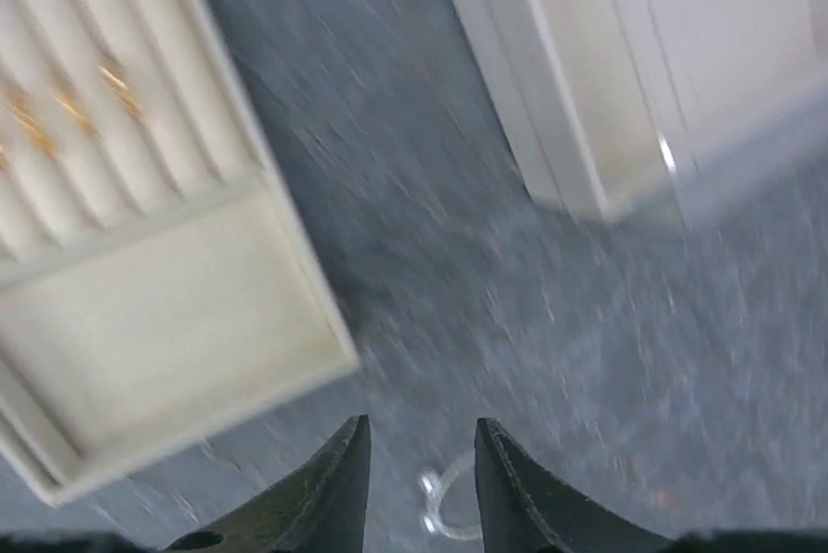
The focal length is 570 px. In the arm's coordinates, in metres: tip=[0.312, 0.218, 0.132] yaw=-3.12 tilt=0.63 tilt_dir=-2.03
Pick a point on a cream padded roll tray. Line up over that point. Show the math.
Cream padded roll tray: at (150, 299)
Where the gripper would land: (352, 333)
Error right in the image: about -0.076 m
Error up in the image: about 0.014 m
Image right, in the arm's axes = (cos(yaw), sin(yaw)) = (cos(-3.12), sin(-3.12)) = (-1.000, -0.022)
Image up, in the arm's axes = (-sin(yaw), cos(yaw)) = (0.022, -1.000)
Move = error right * image right + error up * image up = -0.076 * (-1.000, -0.022) + 0.014 * (0.022, -1.000) = (0.076, -0.012) m
Target = tip + move = (0.312, 0.218) + (0.076, -0.012) = (0.388, 0.206) m
Length of the move = sqrt(0.076^2 + (-0.012)^2) = 0.077 m
Lined up already (within 0.02 m)? 0.077 >= 0.02, so no
